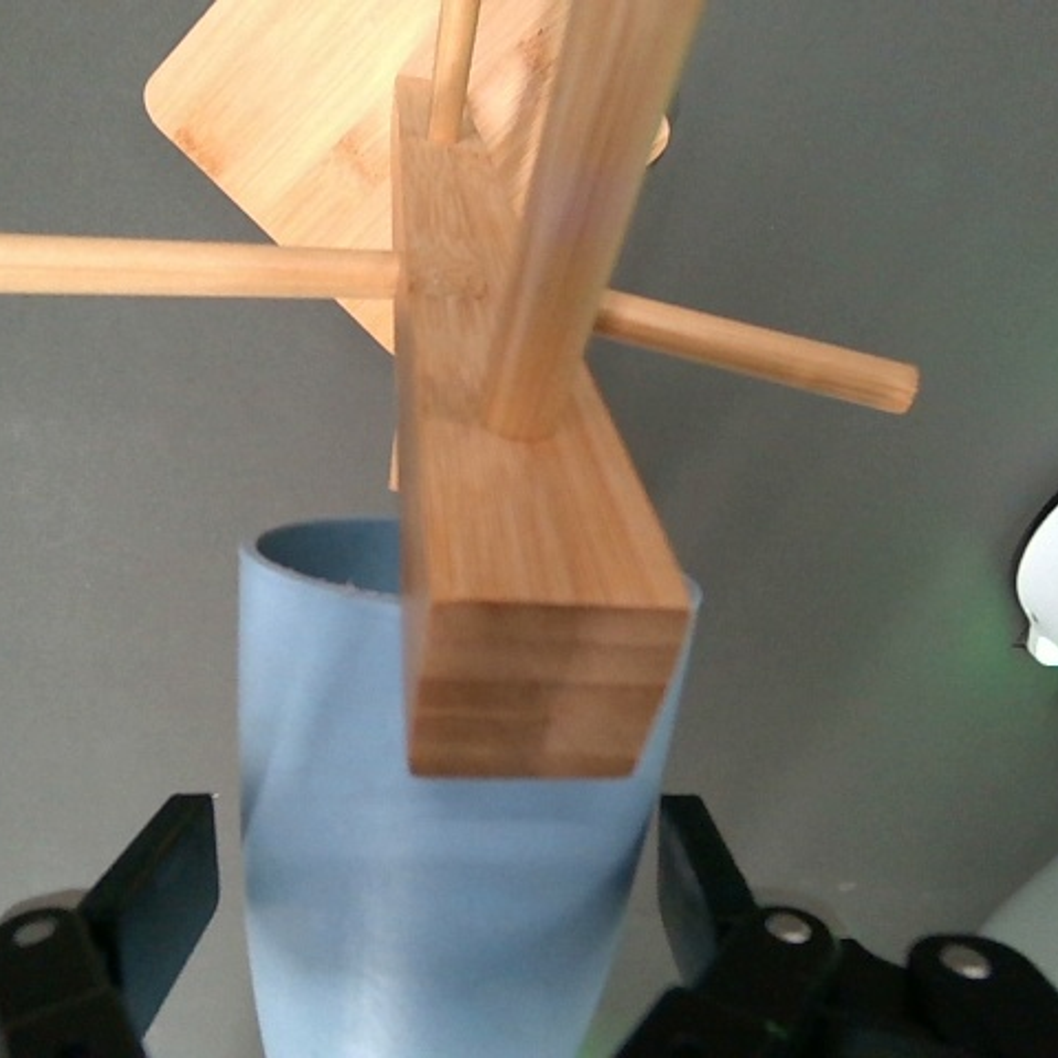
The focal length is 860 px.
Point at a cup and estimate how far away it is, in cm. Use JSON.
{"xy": [424, 882], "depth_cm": 12.2}
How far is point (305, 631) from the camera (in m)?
0.121
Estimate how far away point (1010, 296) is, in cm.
43.0
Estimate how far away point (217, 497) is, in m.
0.463
